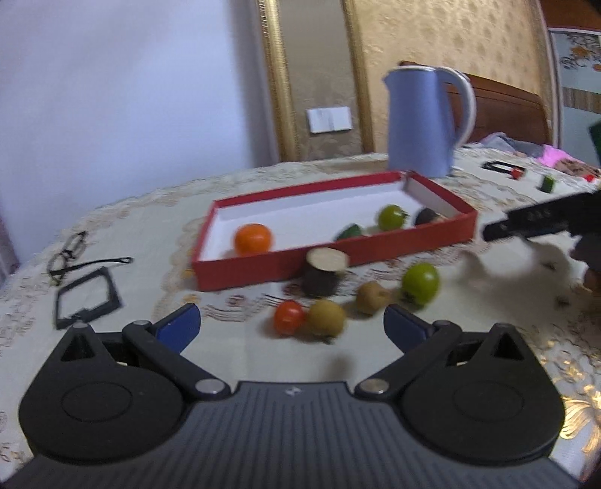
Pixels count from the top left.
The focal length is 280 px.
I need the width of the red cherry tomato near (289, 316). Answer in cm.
Maybe 2.1 cm.
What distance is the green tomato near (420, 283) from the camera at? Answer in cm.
Around 19.3 cm.
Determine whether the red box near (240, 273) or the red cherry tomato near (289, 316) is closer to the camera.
The red cherry tomato, I think.
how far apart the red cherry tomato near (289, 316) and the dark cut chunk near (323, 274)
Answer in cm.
They're about 4.9 cm apart.
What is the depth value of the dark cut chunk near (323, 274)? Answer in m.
About 0.221 m.
